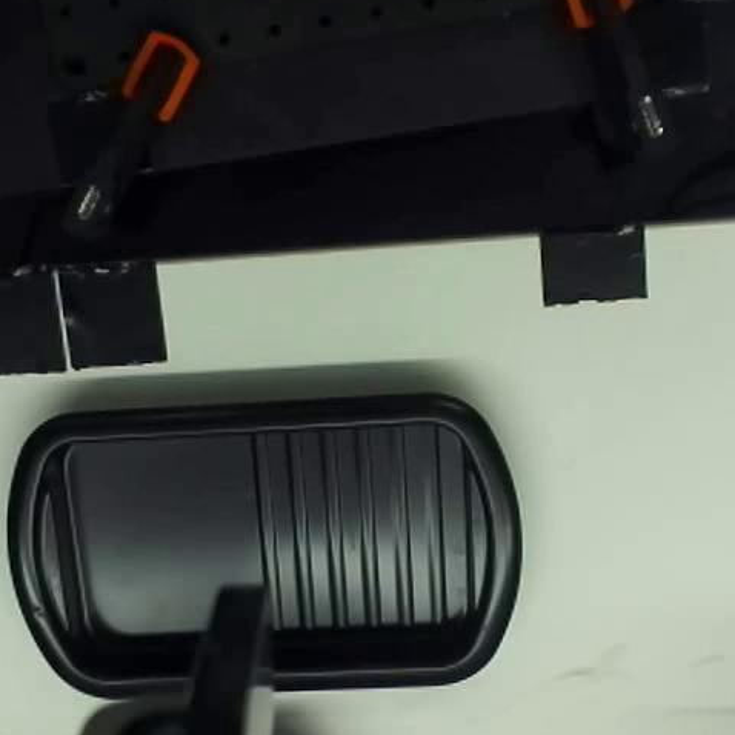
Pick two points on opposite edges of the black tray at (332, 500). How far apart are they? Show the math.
Real size ≈ 26.1 cm
Edges: (11, 557), (519, 535)
Size in pixels = √((519 − 11)² + (557 − 535)²) = 508 px
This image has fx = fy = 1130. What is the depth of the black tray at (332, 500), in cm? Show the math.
Distance = focal length × real size / size in pixels = 1130 × 26.1 / 508 = 58.1 cm
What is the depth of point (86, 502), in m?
0.591
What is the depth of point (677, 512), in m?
0.576
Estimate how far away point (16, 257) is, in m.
0.584
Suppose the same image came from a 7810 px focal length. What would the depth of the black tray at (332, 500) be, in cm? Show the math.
Distance = focal length × real size / size in pixels = 7810 × 26.1 / 508 = 401.3 cm
